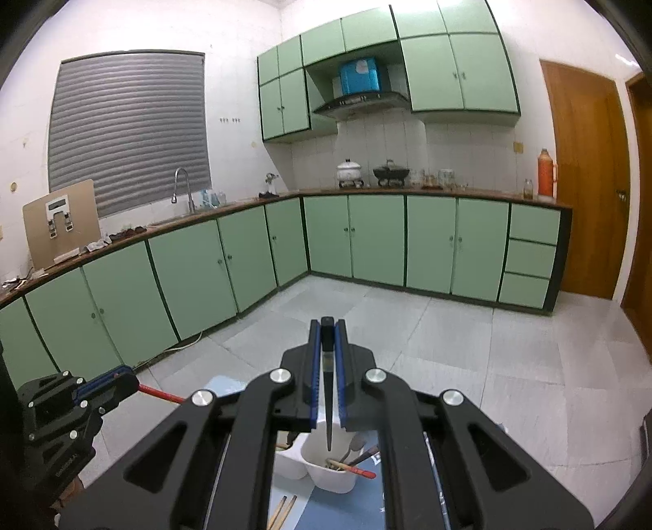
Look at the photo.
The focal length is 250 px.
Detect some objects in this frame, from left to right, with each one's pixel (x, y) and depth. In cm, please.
white plastic container: [289, 463]; 25.7 cm
white plastic container: [314, 451]; 25.2 cm
white pot: [348, 170]; 205.5 cm
glass jar: [416, 179]; 166.9 cm
glass jar: [446, 179]; 152.2 cm

